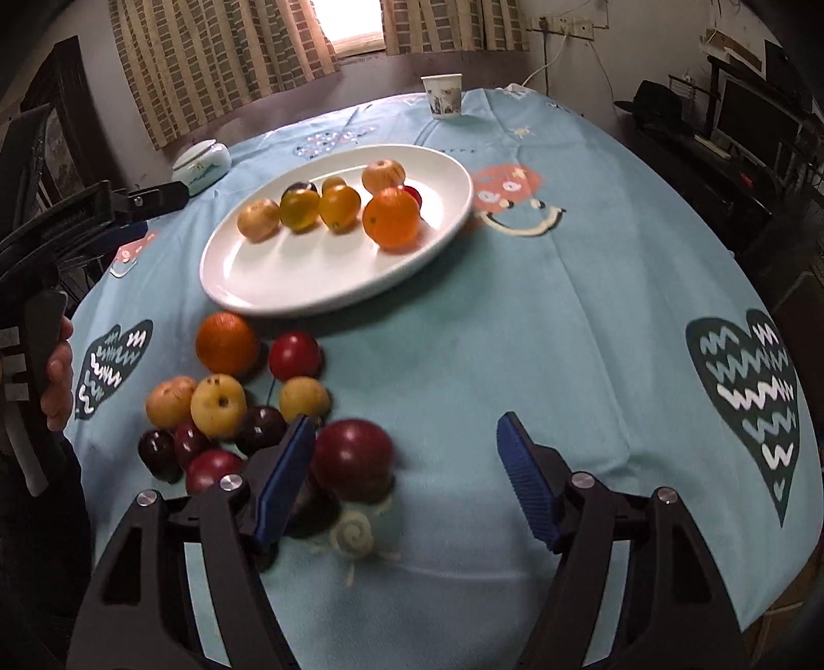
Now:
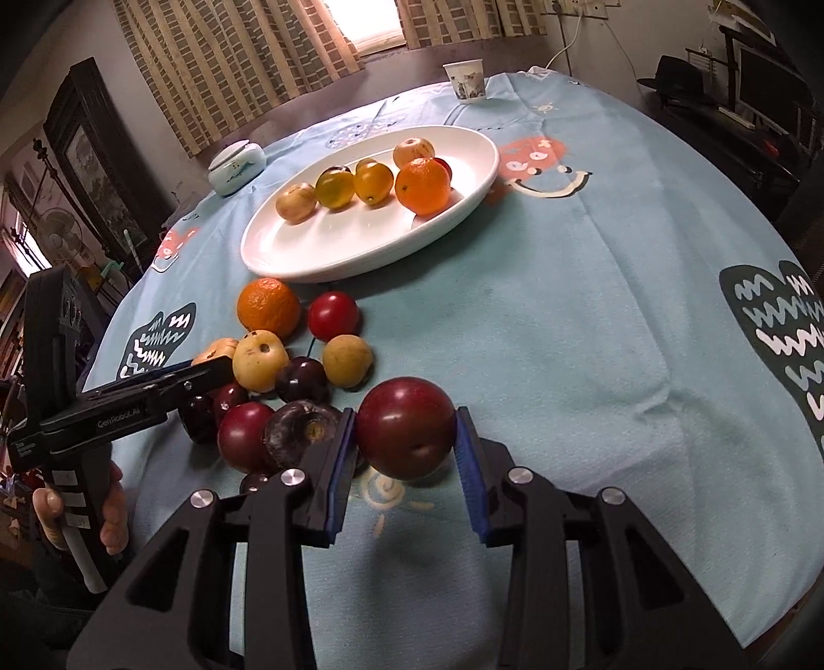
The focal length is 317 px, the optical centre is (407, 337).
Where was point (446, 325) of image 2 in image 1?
[411, 376]
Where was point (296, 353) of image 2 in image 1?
[256, 399]
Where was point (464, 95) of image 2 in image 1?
[439, 110]
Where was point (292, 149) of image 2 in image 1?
[258, 152]
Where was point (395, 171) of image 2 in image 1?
[364, 198]
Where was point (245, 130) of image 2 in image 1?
[213, 125]
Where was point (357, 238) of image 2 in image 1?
[320, 270]
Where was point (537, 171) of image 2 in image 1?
[509, 204]
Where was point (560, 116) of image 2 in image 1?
[537, 142]
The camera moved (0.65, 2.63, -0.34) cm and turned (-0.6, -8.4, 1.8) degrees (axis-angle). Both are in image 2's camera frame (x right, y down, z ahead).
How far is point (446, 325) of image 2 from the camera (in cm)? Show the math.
Same point in image 1: (411, 376)
Lens distortion: small
With the camera's turn undone = (411, 376) rotated by (0.6, 8.4, -1.8) degrees = (459, 372)
Parallax in y = 372 - 325 = 47 px
Pixels from centre = 372 - 337 = 35 px
Depth = (focal length * move down - pixels from centre * move ahead) / parallax = (317 * 2.63 - 35 * (-0.34)) / 47 = (833.71 - (-11.9)) / 47 = 845.61 / 47 = 18.0 cm
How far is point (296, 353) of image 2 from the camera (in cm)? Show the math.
Same point in image 1: (256, 399)
Lens distortion: too large to triangulate
Estimated depth ≈ 20.2 cm
